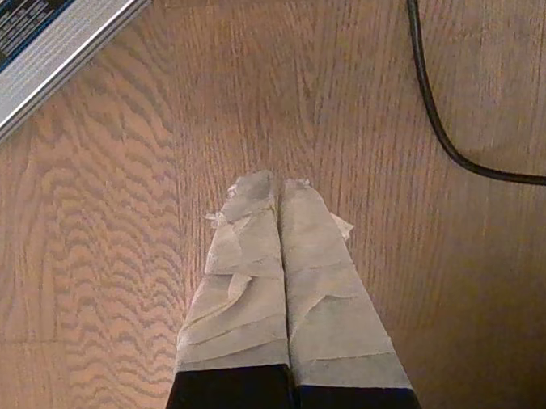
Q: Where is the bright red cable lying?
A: The cable is black, at the upper right.
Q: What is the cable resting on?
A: The cable is lying on the wood-grain surface.
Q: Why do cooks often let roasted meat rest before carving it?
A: Resting helps the meat hold on to more of its juices when it is cut.
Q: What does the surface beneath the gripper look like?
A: It is a flat, brown surface with a visible wood grain.
Q: In terms of depth, which comes first from the camera: the point seen at (12,34) or point (372,181)?
A: The point seen at (12,34).
